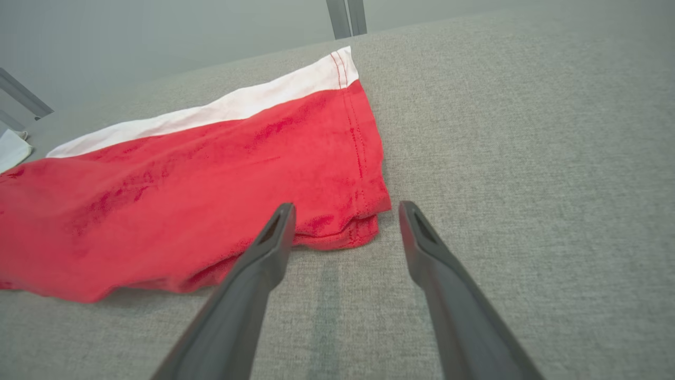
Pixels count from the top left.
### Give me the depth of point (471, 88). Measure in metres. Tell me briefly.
About 0.200 m.

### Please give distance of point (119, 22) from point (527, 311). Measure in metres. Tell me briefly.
Approximately 0.889 m.

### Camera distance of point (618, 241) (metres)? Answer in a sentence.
It's roughly 0.119 m from the lens.

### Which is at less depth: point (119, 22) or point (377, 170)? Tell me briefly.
point (377, 170)

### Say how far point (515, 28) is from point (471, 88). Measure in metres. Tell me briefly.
approx 0.112 m

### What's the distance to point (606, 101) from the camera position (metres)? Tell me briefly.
0.167 m or so.

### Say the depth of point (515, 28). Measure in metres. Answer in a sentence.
The depth is 0.244 m.

